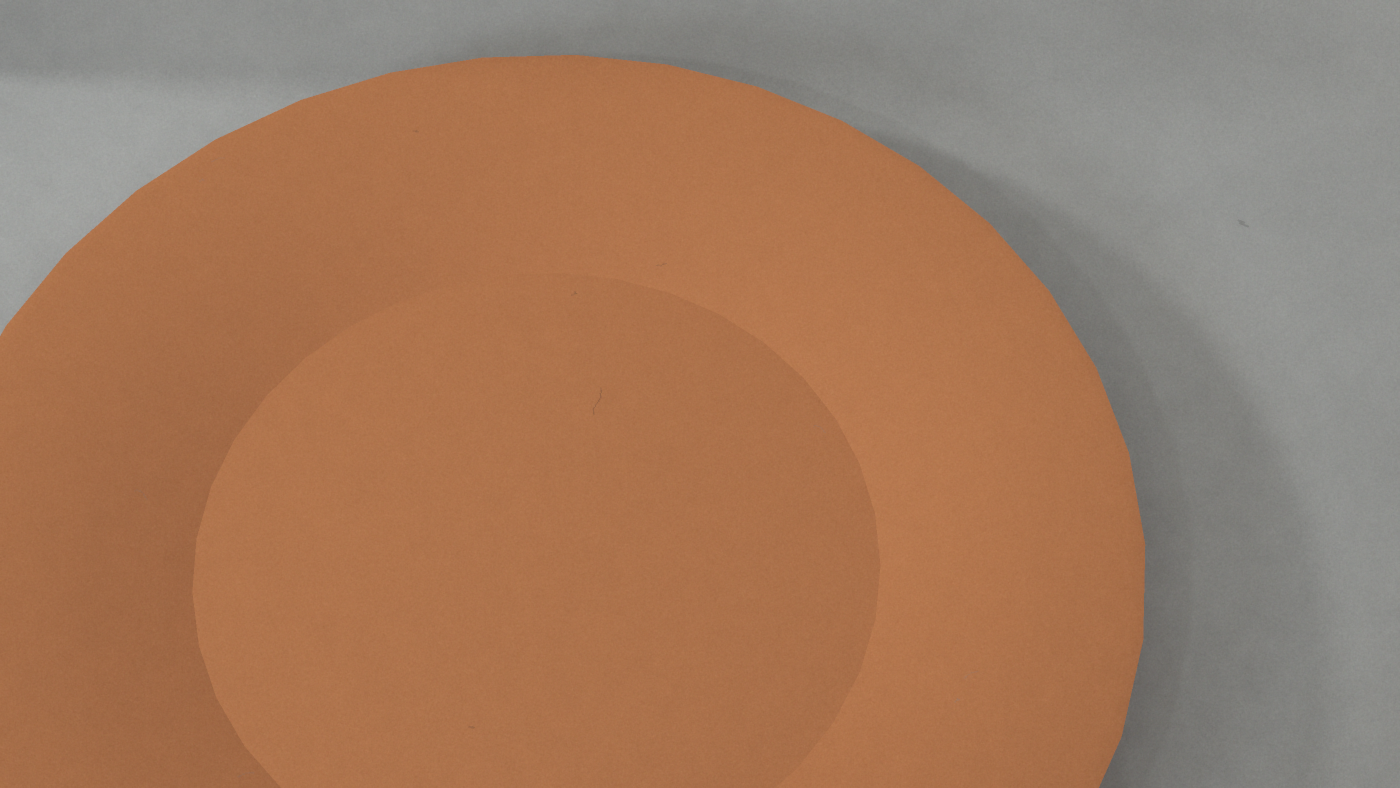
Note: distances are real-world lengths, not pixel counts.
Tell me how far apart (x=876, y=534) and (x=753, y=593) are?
0.029 m

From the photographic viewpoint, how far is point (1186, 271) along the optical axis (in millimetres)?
511

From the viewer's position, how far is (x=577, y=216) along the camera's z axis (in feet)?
1.664

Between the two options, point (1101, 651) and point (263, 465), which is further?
point (263, 465)

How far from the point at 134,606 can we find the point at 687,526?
0.114 m

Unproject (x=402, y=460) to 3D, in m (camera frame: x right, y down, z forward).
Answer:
(-0.063, 0.014, 0.477)

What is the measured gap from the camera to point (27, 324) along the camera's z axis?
478 millimetres

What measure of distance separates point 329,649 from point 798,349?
0.121 metres

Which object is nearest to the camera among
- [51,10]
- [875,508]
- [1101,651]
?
[1101,651]

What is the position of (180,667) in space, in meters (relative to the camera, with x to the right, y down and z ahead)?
(-0.104, 0.055, 0.449)

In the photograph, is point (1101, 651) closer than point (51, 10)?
Yes

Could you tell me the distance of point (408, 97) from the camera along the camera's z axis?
20.25 inches

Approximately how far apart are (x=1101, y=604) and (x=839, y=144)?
125mm

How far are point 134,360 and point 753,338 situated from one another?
0.134 metres

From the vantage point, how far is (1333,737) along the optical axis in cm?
45.1

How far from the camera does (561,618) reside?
45.8 cm

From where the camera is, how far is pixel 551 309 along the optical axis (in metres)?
0.498

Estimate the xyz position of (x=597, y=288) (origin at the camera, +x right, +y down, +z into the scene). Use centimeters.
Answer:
(-2.3, -2.4, 50.2)

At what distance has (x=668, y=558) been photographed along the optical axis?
466mm

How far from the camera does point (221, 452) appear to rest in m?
0.477

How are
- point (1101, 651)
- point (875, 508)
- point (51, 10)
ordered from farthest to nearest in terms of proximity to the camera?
point (51, 10), point (875, 508), point (1101, 651)

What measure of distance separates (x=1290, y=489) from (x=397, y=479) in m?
0.191

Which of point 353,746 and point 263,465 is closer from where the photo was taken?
point 353,746
